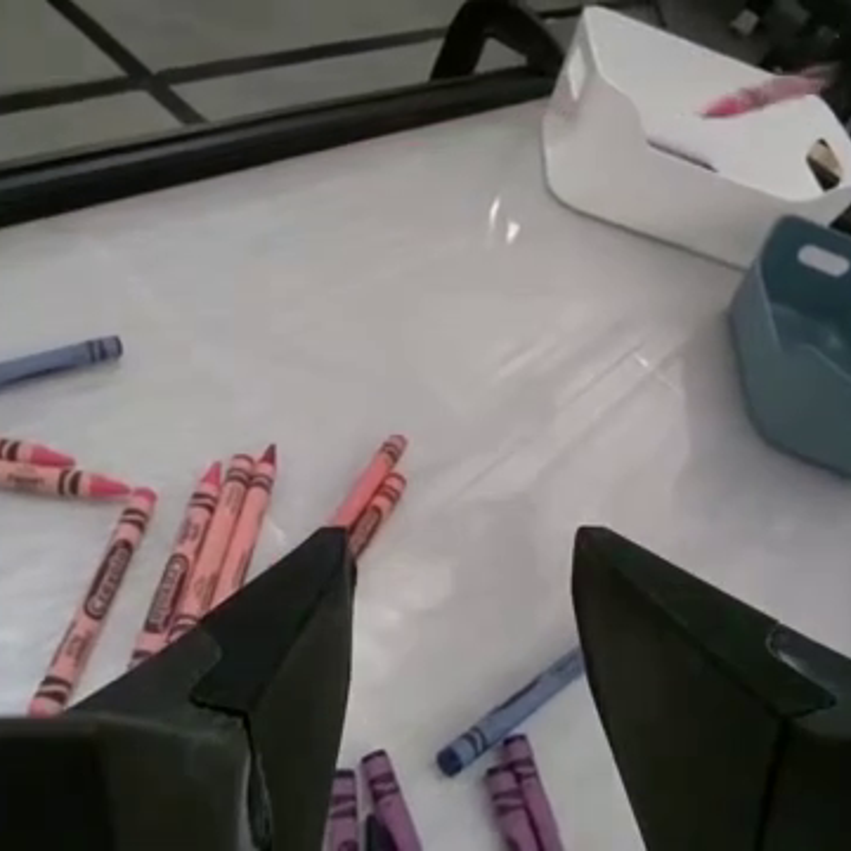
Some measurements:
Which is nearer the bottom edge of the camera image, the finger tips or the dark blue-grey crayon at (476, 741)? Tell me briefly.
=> The dark blue-grey crayon at (476, 741) is nearer the bottom of the camera image than the finger tips.
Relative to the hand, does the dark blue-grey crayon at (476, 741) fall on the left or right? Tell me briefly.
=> Going by the photo, right.
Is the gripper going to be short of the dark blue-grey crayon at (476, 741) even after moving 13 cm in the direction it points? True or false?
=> False.
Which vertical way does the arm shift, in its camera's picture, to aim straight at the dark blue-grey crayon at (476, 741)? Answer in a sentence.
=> Camera frame says down.
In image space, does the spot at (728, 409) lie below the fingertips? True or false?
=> False.
